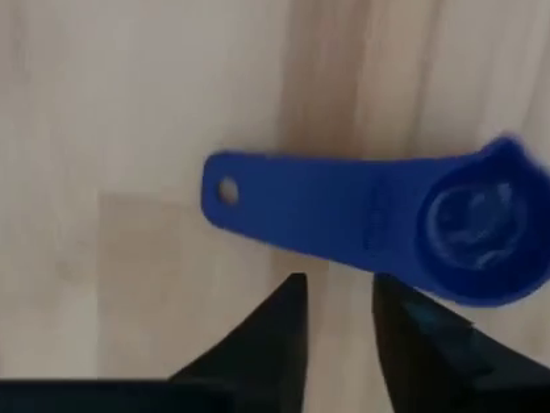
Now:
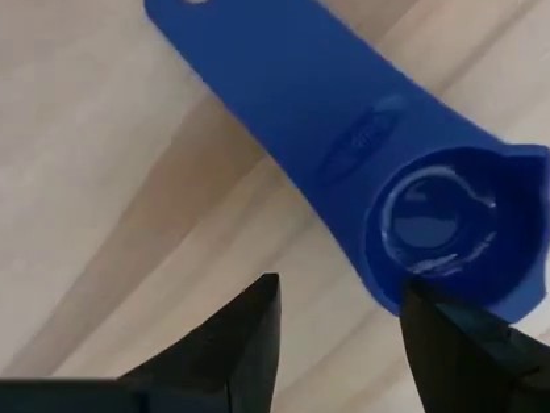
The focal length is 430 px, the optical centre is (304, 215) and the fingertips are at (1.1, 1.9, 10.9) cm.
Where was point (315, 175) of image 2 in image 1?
[365, 253]
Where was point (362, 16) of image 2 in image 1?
[327, 141]
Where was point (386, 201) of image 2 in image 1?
[428, 229]
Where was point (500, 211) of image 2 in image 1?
[515, 188]
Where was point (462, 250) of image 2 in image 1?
[510, 230]
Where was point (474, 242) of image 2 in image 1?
[515, 220]
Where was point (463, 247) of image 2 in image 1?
[510, 227]
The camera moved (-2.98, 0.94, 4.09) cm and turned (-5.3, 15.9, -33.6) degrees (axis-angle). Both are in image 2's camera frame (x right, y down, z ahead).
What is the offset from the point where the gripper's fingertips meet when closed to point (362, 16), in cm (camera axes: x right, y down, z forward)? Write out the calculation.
Match in image 1: (327, 141)
Lens distortion: small
Without the rotation = (327, 141) rotated by (5.3, -15.9, 33.6) degrees = (263, 92)
Disparity in x = 263 − 362 = -99 px
Pixels from centre = 263 − 304 = -41 px
Depth = (focal length × move right − pixels from centre × move ahead) / disparity = (430 × (-2.98) − (-41) × 4.09) / (-99) = (-1281.4 − (-167.69)) / (-99) = -1113.71 / (-99) = 11.2 cm
Right of the camera = (x − centre x) × depth / focal length = (362 − 304) × 11.2 / 430 = 1.5 cm
Down from the camera = (y − centre y) × depth / focal length = (16 − 215) × 11.2 / 430 = -5.2 cm
Offset = (right, down, depth) − fingertips = (1.5, -5.2, 11.2) − (1.1, 1.9, 10.9) = (0.4, -7.1, 0.3) cm
Between the fingers? no
